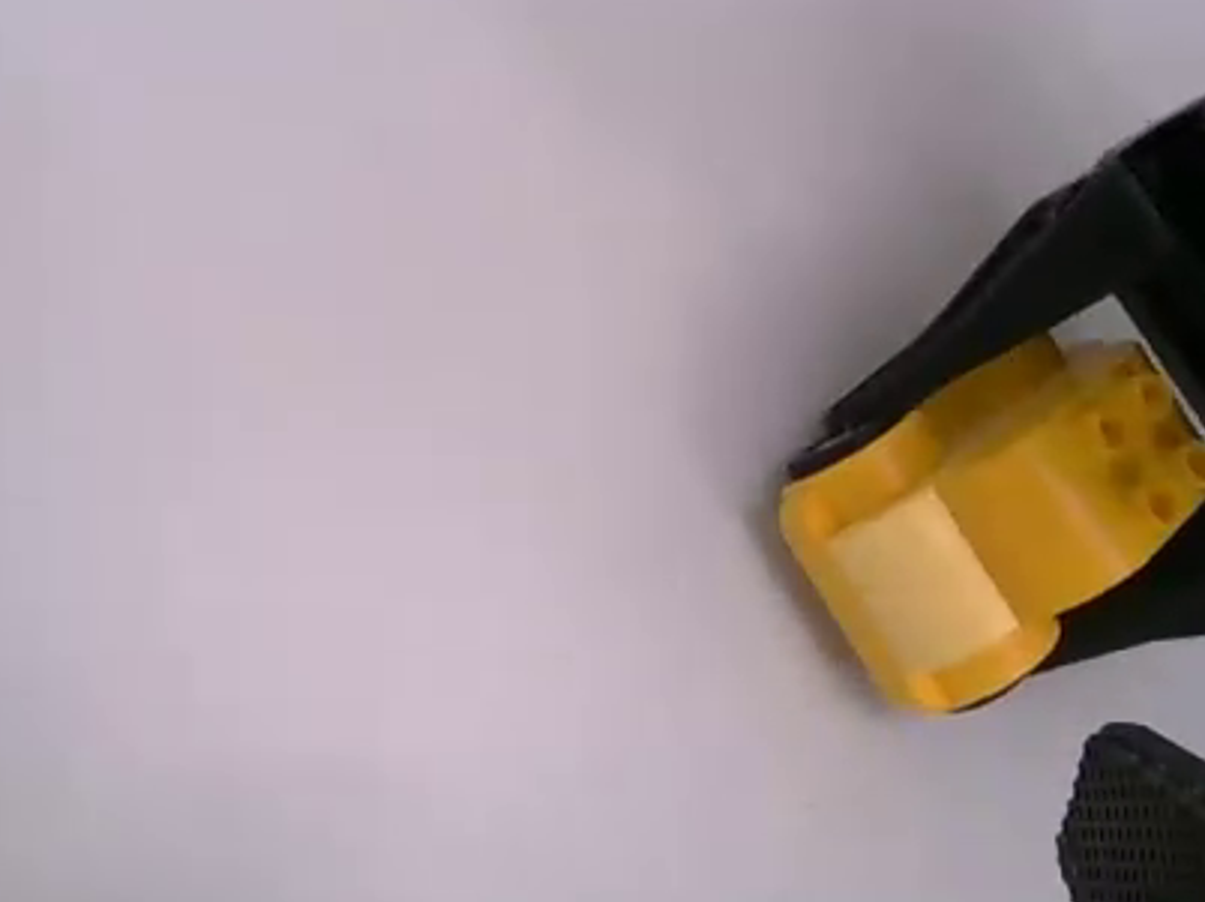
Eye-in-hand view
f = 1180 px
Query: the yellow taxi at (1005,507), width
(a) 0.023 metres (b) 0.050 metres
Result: (b) 0.050 metres
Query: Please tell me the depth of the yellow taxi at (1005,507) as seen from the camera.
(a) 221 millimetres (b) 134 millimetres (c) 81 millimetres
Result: (a) 221 millimetres
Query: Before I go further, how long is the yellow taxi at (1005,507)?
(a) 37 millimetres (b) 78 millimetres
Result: (b) 78 millimetres
